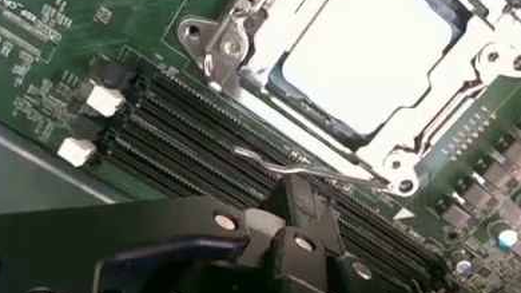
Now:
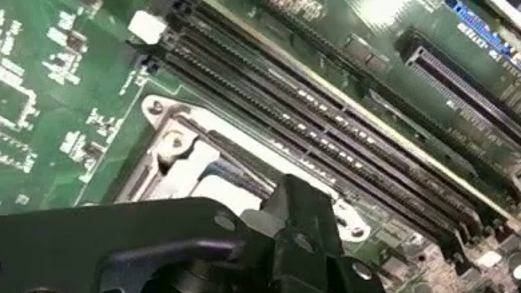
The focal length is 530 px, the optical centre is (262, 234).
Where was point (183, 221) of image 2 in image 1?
on the gripper
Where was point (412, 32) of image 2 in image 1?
out of view
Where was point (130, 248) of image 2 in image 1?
on the gripper
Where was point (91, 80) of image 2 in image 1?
out of view
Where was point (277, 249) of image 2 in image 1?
on the gripper
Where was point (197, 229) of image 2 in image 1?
on the gripper
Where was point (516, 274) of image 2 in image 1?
out of view
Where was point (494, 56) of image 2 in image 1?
out of view
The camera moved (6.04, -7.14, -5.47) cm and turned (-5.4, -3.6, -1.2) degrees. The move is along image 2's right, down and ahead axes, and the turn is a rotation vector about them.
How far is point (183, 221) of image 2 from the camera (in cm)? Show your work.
Match in image 1: it moves with the camera, so can't triangulate
Depth by eye ≈ 10.5 cm
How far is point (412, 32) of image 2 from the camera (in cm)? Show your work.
Match in image 1: out of view, so can't triangulate
Depth by eye ≈ 17.2 cm
